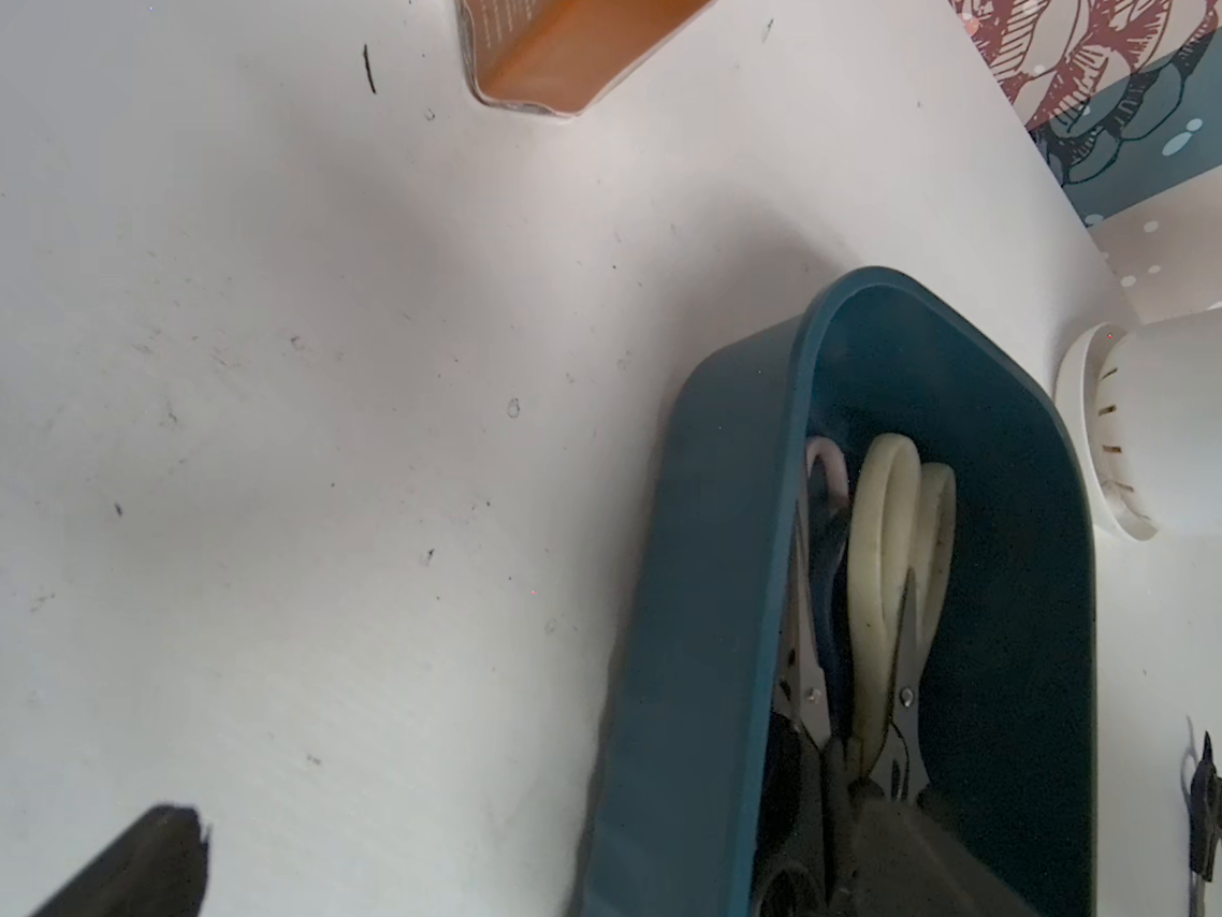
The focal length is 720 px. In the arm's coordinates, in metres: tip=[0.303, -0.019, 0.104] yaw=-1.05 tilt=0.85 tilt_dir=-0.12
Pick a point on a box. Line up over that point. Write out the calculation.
Box: at (687, 573)
Where the gripper would land: (314, 714)
Offset right in the picture ~ 0.091 m
Offset up in the picture ~ 0.030 m
Picture right, in the arm's axes = (cos(yaw), sin(yaw)) = (cos(-1.05), sin(-1.05)) = (0.498, -0.867)
Picture up, in the arm's axes = (-sin(yaw), cos(yaw)) = (0.867, 0.498)
Move = offset right * picture right + offset up * picture up = 0.091 * (0.498, -0.867) + 0.030 * (0.867, 0.498) = (0.071, -0.064) m
Goal = tip + move = (0.303, -0.019) + (0.071, -0.064) = (0.374, -0.083) m
Length of the move = sqrt(0.071**2 + (-0.064)**2) = 0.096 m
Lined up already (within 0.02 m)? 0.096 >= 0.02, so no
